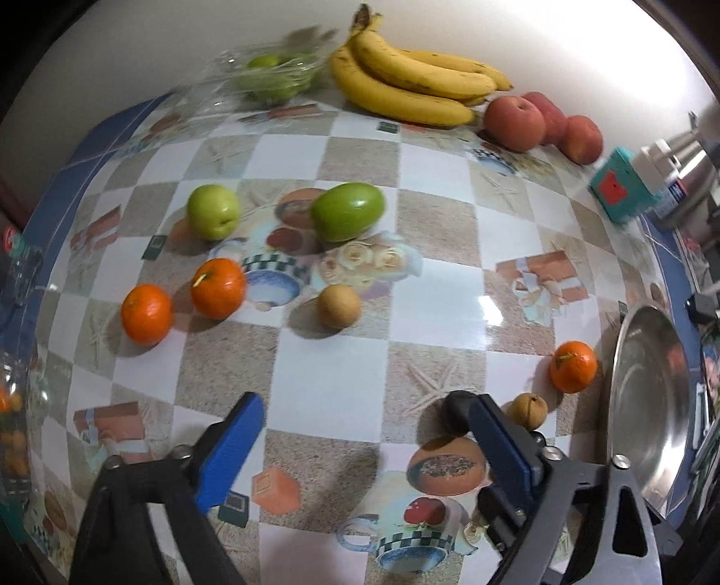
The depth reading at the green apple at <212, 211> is 0.15 metres.
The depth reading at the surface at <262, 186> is 0.20 metres.
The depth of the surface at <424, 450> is 0.15 metres.
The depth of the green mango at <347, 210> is 0.16 metres.
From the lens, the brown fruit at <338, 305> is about 0.15 metres away.
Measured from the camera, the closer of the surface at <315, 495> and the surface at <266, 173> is the surface at <315, 495>.
